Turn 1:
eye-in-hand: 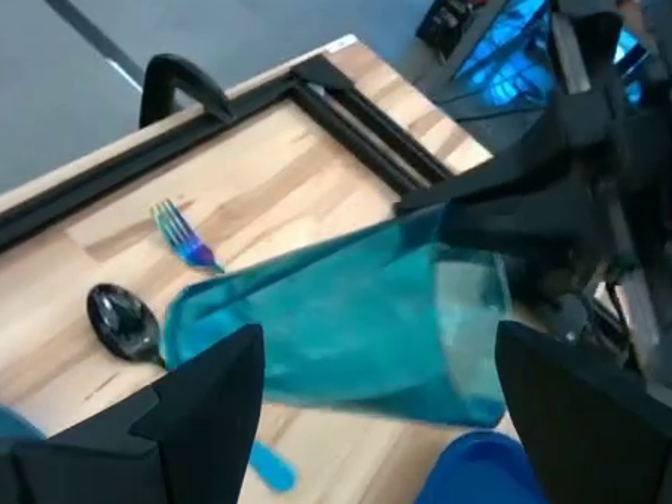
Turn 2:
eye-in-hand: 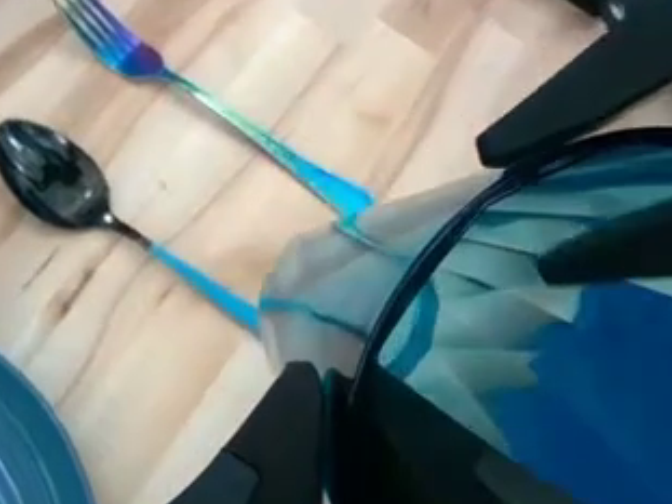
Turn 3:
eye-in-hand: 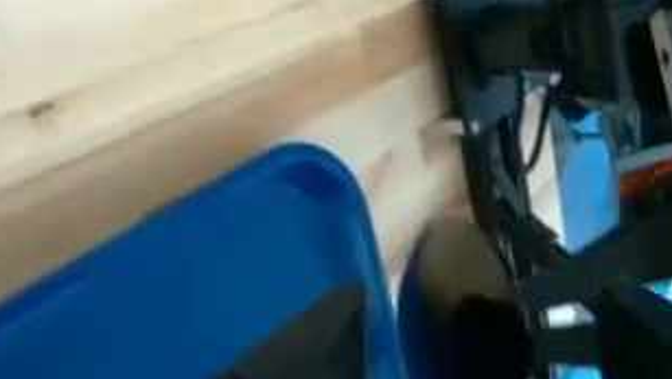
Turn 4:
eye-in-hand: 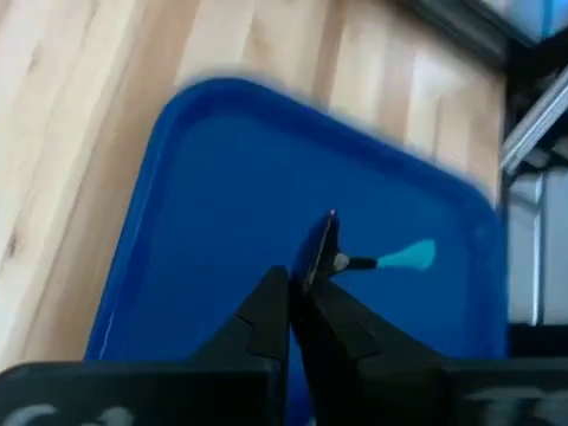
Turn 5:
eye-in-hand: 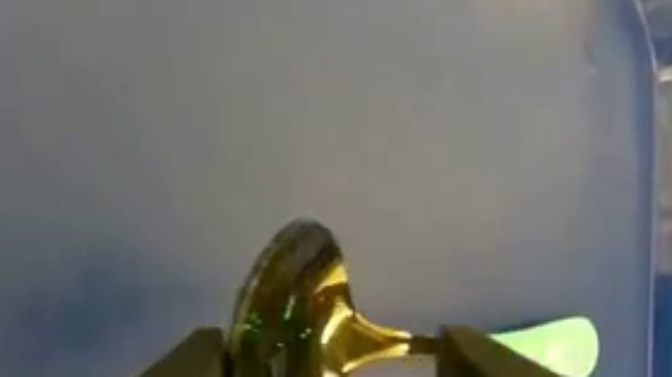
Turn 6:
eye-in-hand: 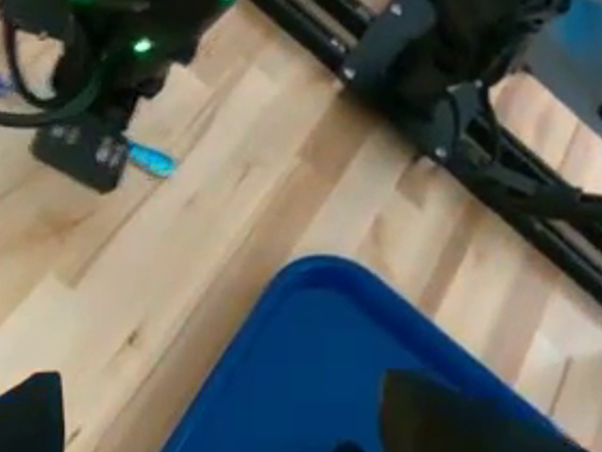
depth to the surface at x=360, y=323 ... 56.4 centimetres
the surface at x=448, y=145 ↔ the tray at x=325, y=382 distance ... 25.1 centimetres
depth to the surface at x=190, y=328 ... 48.8 centimetres
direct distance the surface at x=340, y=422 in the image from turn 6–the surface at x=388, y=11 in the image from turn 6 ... 38.8 centimetres
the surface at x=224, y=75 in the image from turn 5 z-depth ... 18.6 centimetres
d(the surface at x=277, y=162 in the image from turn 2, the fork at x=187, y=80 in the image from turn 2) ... 6.9 centimetres
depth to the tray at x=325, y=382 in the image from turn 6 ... 52.6 centimetres
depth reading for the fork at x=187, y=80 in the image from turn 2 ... 39.0 centimetres
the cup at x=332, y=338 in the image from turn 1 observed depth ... 17.0 centimetres
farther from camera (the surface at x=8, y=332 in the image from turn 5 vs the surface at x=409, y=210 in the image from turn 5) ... the surface at x=409, y=210 in the image from turn 5
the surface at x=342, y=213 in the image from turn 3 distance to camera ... 42.9 centimetres
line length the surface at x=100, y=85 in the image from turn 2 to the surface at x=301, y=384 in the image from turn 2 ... 32.7 centimetres
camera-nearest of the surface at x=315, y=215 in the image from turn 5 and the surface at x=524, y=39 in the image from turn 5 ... the surface at x=315, y=215 in the image from turn 5
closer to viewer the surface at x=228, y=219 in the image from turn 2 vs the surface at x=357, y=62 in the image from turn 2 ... the surface at x=228, y=219 in the image from turn 2
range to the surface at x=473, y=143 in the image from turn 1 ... 67.5 centimetres
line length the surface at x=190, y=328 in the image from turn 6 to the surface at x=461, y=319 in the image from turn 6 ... 24.7 centimetres
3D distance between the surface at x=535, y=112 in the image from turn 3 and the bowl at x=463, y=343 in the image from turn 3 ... 51.6 centimetres
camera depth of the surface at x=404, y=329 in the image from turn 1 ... 15.6 centimetres
